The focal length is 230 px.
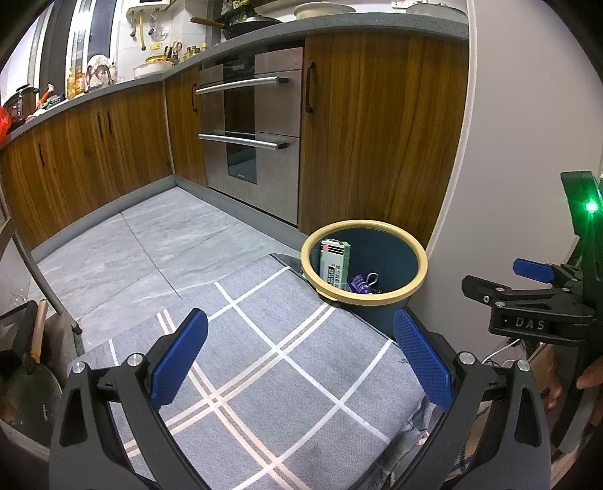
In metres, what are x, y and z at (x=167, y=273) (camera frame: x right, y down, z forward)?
(-0.486, 0.097, 0.755)

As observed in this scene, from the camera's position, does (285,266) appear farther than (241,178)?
No

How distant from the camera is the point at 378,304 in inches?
13.82

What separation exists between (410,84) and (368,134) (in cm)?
16.9

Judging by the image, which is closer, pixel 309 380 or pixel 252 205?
pixel 309 380

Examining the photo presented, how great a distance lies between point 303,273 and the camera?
446 millimetres

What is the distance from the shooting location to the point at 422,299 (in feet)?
1.562

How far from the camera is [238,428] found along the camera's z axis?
22.1 cm

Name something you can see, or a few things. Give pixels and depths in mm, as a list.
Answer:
- steel oven [253, 124]: 713 mm
- grey plaid cloth [264, 373]: 291 mm

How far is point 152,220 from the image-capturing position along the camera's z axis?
1.054m

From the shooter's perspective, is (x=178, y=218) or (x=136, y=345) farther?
(x=178, y=218)

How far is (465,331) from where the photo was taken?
42.6 cm

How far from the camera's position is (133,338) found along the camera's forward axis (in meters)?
0.304

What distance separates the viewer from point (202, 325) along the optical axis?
0.342 ft

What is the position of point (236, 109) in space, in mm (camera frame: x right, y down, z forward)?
(-229, -507, 723)

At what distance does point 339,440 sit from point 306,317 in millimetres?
206

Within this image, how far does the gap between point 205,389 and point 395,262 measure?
48.0 cm

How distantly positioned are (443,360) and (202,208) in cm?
124.4
